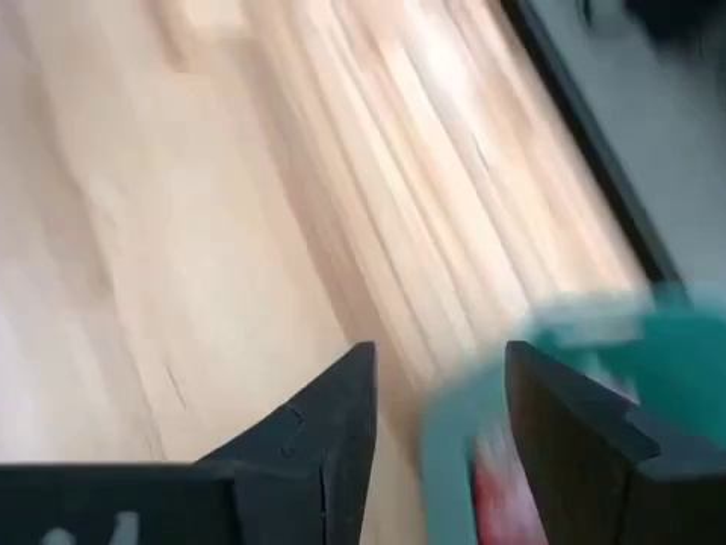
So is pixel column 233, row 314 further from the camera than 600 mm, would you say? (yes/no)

no

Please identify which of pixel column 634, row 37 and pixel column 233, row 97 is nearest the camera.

pixel column 233, row 97

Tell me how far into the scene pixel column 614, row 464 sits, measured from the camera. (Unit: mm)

about 60 mm

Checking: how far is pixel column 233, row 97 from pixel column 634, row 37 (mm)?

about 2341 mm

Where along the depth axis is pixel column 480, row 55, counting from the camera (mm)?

about 425 mm

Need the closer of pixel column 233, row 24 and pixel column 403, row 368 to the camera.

pixel column 403, row 368

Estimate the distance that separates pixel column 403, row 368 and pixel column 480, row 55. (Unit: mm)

about 291 mm

